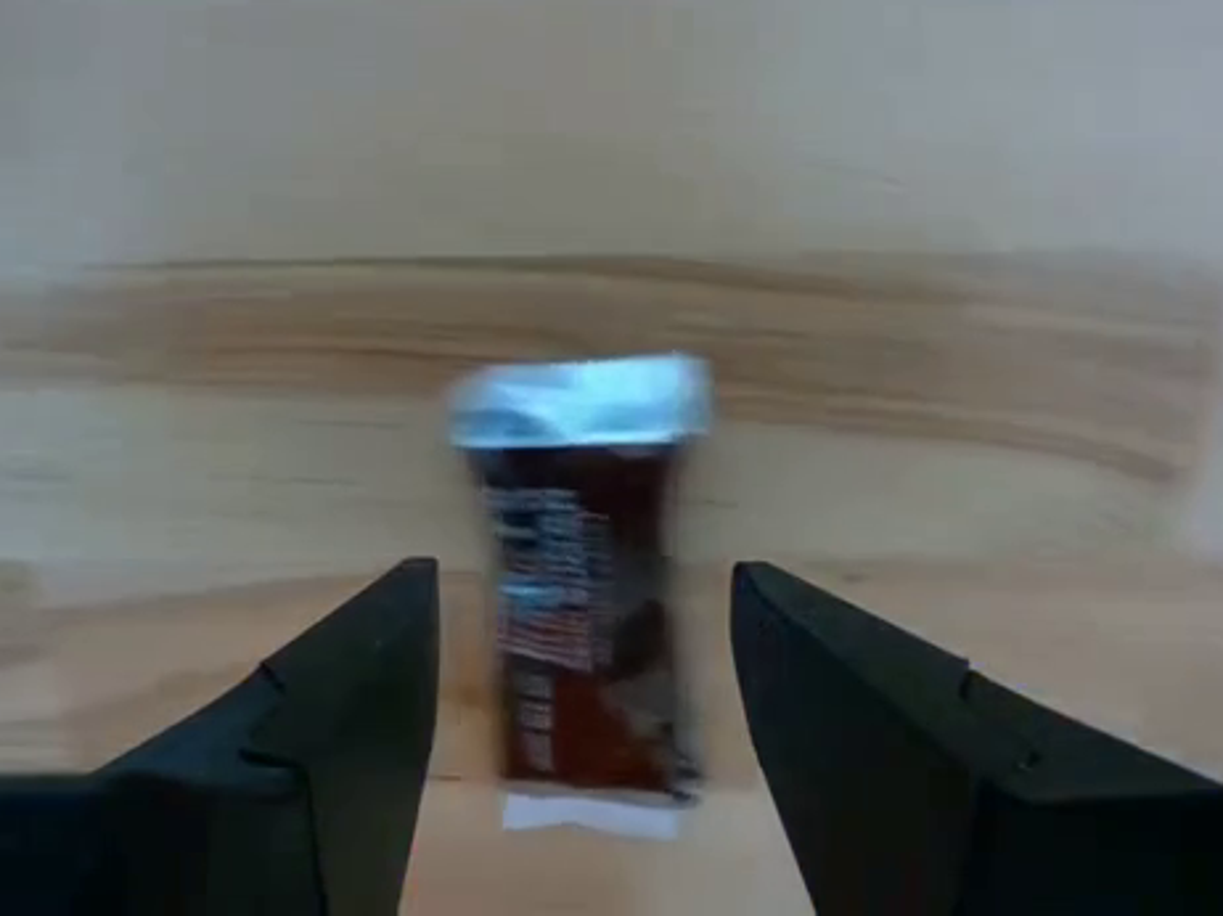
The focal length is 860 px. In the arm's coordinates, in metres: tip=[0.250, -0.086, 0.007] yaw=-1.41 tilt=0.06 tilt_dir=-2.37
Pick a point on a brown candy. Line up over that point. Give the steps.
Brown candy: pixel (575, 602)
Where the gripper would land: (584, 570)
Offset right in the picture ≈ -0.001 m
Offset up in the picture ≈ -0.005 m
Picture right, in the arm's axes = (cos(yaw), sin(yaw)) = (cos(-1.41), sin(-1.41)) = (0.160, -0.987)
Picture up, in the arm's axes = (-sin(yaw), cos(yaw)) = (0.987, 0.160)
Move = offset right · picture right + offset up · picture up = -0.001 · (0.160, -0.987) + (-0.005) · (0.987, 0.160) = (-0.005, 0.000) m
Goal = tip + move = (0.250, -0.086) + (-0.005, 0.000) = (0.245, -0.086) m
Distance to move = √((-0.005)² + 0.000²) = 0.005 m
Lined up to begin with (within 0.02 m)? 0.005 < 0.02, so yes
